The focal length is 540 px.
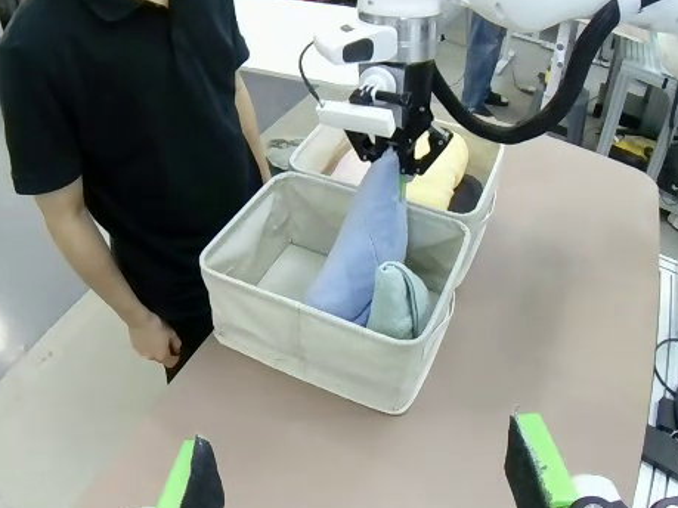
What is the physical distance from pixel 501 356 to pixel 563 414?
0.381ft

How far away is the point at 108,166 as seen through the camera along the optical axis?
2.198ft

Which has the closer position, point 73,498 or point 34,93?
point 34,93

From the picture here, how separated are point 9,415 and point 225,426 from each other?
1.341 metres

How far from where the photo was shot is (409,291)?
556 millimetres

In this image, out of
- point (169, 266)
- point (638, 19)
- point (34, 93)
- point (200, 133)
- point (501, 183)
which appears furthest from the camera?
point (501, 183)

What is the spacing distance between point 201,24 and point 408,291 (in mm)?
437

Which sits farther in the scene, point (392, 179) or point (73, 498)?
point (73, 498)

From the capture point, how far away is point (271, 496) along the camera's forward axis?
545mm

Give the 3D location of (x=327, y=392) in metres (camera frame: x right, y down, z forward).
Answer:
(-0.014, 0.170, 0.645)

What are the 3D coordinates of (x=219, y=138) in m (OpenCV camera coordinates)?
(-0.175, -0.173, 0.768)

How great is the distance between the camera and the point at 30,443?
1425 millimetres

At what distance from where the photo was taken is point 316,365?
2.021 ft

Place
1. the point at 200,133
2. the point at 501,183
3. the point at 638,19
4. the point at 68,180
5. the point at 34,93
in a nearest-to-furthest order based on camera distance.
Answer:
the point at 638,19
the point at 34,93
the point at 68,180
the point at 200,133
the point at 501,183

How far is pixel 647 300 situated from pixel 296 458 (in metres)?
0.608

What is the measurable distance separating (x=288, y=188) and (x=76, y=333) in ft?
4.519

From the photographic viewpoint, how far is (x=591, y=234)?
0.880 m

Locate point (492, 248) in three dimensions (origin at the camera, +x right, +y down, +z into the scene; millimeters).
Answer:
(247, -10, 838)

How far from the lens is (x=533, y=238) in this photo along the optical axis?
2.821ft

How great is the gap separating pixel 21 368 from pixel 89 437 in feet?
1.375

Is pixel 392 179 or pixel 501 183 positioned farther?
pixel 501 183

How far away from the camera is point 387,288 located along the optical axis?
0.527 metres

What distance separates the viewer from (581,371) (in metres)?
0.676
